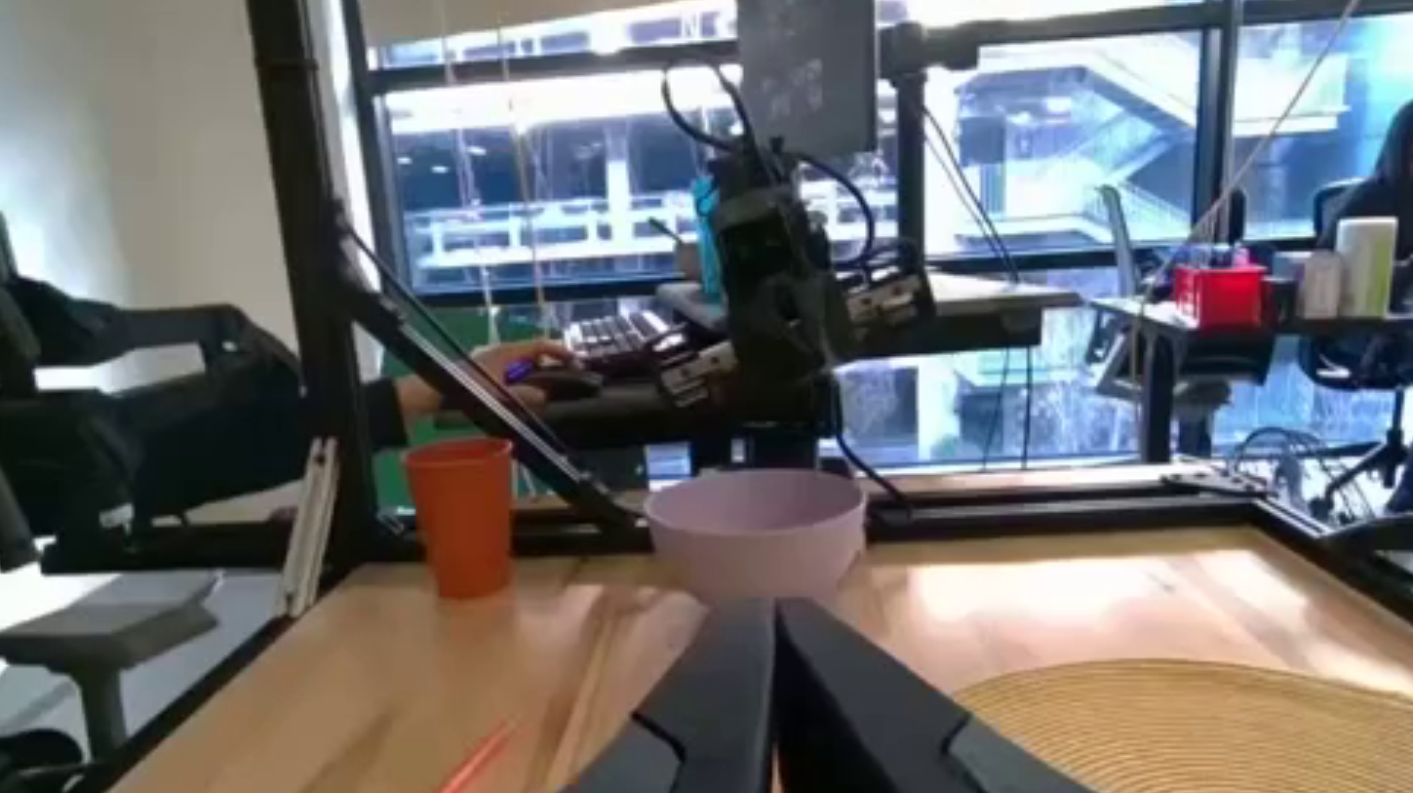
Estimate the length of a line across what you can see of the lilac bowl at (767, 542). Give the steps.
Physical size ≈ 13.8 cm
Opposite edges: (654, 538), (865, 532)
Size in pixels = sqrt((865 - 654)^2 + (538 - 532)^2) = 211 px
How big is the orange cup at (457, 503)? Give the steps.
Physical size ≈ 11.9 cm
Opposite edges: (457, 440), (457, 598)
Size in pixels = 598 - 440 = 158 px
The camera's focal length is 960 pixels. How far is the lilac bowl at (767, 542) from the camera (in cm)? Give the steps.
Distance from the camera = focal length * physical size / size in pixels = 960 * 13.8 / 211 = 62.8 cm
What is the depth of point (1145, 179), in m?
3.291
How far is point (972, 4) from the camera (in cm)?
322.5
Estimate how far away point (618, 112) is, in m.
3.147
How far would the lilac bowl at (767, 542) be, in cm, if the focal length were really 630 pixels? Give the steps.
Distance from the camera = focal length * physical size / size in pixels = 630 * 13.8 / 211 = 41.2 cm
